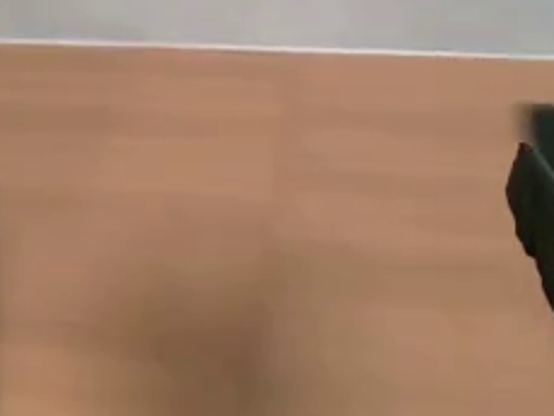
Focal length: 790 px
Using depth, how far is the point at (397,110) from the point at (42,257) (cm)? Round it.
34 cm
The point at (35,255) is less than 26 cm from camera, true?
no
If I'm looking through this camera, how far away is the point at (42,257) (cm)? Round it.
59 cm
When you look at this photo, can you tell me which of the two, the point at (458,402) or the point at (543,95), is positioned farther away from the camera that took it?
the point at (543,95)
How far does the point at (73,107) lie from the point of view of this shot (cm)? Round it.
72 cm
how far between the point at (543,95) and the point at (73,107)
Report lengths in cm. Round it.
42 cm
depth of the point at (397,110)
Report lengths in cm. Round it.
72 cm
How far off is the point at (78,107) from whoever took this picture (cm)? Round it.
72 cm
